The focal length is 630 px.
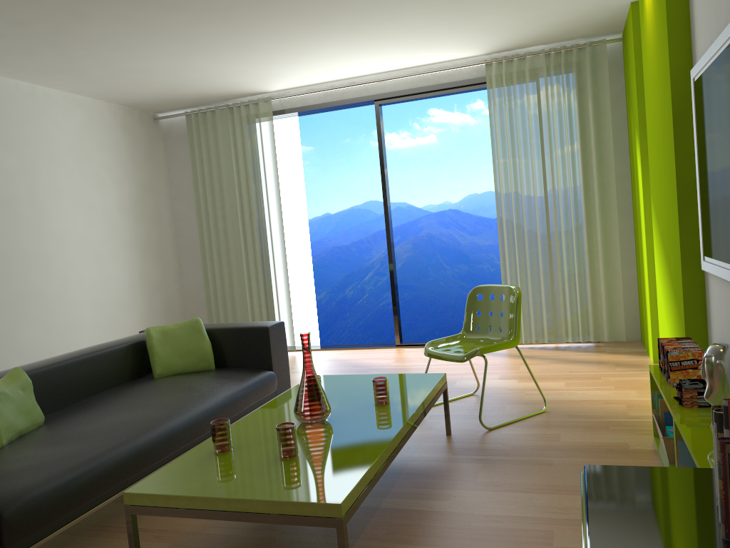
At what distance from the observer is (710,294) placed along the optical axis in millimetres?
3012

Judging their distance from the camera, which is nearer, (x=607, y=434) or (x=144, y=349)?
(x=607, y=434)

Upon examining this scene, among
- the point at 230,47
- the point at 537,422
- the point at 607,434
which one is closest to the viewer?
the point at 607,434

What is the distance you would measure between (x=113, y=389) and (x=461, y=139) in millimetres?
9498

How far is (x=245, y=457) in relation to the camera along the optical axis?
242 cm

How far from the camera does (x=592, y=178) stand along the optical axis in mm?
5466

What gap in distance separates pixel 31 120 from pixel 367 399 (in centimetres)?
394

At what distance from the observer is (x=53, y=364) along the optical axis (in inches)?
133

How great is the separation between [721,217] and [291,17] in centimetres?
296

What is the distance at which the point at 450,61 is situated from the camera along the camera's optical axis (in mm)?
5739

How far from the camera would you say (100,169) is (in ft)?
19.4

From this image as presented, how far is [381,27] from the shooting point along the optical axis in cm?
460

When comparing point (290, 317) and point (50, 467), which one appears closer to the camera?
point (50, 467)

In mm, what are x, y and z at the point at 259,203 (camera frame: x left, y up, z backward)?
(1071, 722, -6438)

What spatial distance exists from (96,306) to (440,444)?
12.3 ft

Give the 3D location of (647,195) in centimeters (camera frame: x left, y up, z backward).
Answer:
(-207, 57, -462)

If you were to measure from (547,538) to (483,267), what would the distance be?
32.8 ft

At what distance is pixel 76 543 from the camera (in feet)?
8.53

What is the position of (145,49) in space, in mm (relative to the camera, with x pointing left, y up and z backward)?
(1605, 1636, -4614)

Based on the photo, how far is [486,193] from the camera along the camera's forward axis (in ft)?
39.2

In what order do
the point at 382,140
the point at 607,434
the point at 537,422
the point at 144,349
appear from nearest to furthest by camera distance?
the point at 607,434, the point at 537,422, the point at 144,349, the point at 382,140

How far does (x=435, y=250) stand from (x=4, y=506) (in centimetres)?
1052

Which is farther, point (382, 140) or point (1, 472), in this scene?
point (382, 140)
